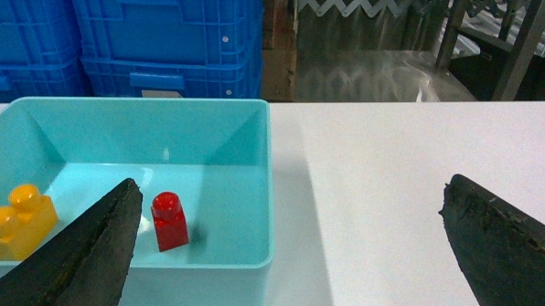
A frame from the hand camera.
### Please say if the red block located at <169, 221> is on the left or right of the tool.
Left.

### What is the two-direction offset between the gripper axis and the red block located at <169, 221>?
3.8 inches left, 8.2 inches down.

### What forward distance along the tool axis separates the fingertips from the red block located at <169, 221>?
Approx. 7.0 inches.

